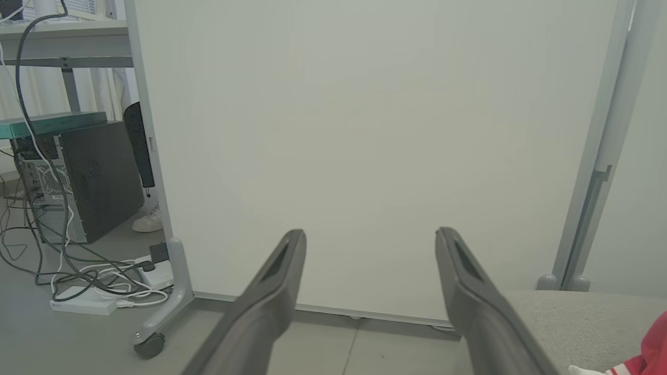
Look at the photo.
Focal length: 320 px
Depth estimate for point x=197, y=242, please.
A. 34.2 in
B. 134.9 in
C. 67.9 in
D. 17.2 in

A

closer one? point x=585, y=86 / point x=217, y=359
A. point x=585, y=86
B. point x=217, y=359

B

What's the straight distance from point x=197, y=242 over to point x=365, y=0?
A. 27.6 in
B. 52.1 in

A

Compute the depth of point x=641, y=153 in camera coordinates.
A. 39.8 in
B. 12.8 in
C. 22.5 in
D. 7.2 in

C

Depth reading at point x=365, y=0?
A. 23.0 in
B. 40.7 in
C. 13.0 in
D. 7.3 in

A

Q: distance between point x=591, y=17 and point x=641, y=153?
A. 6.4 in
B. 11.4 in

B

